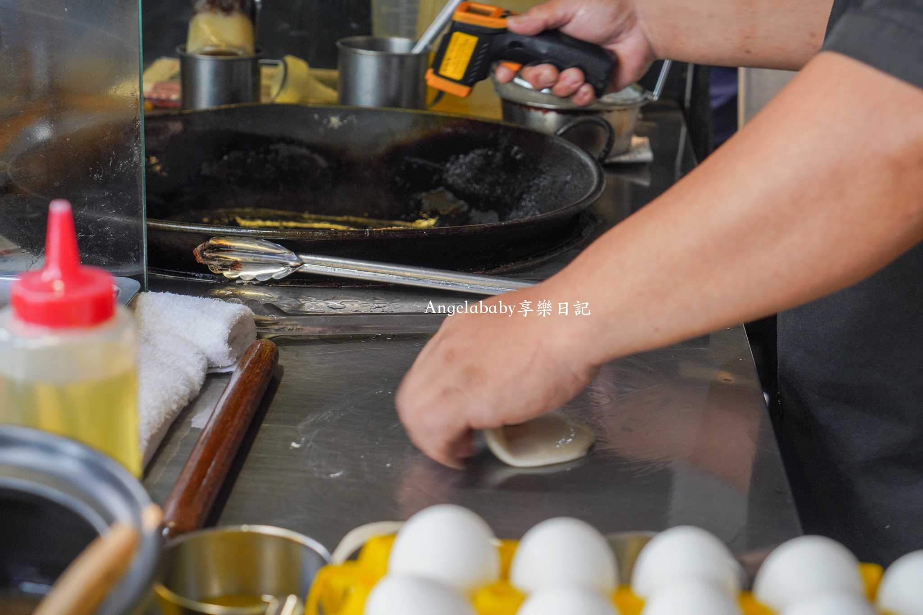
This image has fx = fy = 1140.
Of the two, the large black round griddle pan and the metal tongs, which is closest to the camera? Answer: the metal tongs
At what distance from the camera does the white folded towel located at (183, 355) appear in millimetres? Answer: around 708mm
